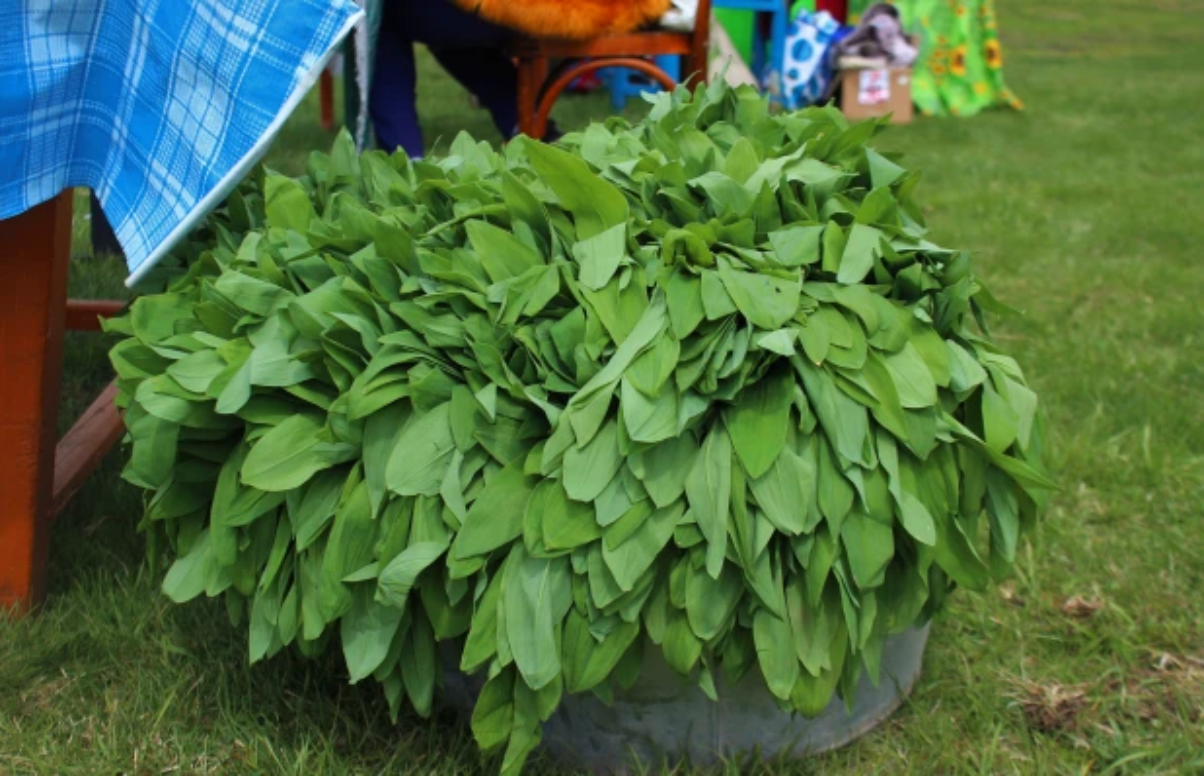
Query: Which sits closer to the camera, the broad green leaf at pixel (712, 494) or the red-brown wooden leg at pixel (528, 94), in this frame?
Result: Comparing the broad green leaf at pixel (712, 494) with the red-brown wooden leg at pixel (528, 94), the nearer to the camera is the broad green leaf.
Query: What distance separates the surface at (28, 67) from the camera?
Result: The camera's distance to the surface at (28, 67) comes out to 2.29 m.
Query: Find the depth of the surface at (410, 620).
Result: From the lens, the surface at (410, 620) is about 2.24 m away.
Query: Tell me the distance between the red-brown wooden leg at pixel (528, 94) and the broad green leaf at pixel (712, 494).
Result: The direct distance between the red-brown wooden leg at pixel (528, 94) and the broad green leaf at pixel (712, 494) works out to 1.75 m.
Query: The surface at (28, 67) to the surface at (410, 620), how far?
Result: The estimated distance from the surface at (410, 620) to the surface at (28, 67) is 0.83 m.
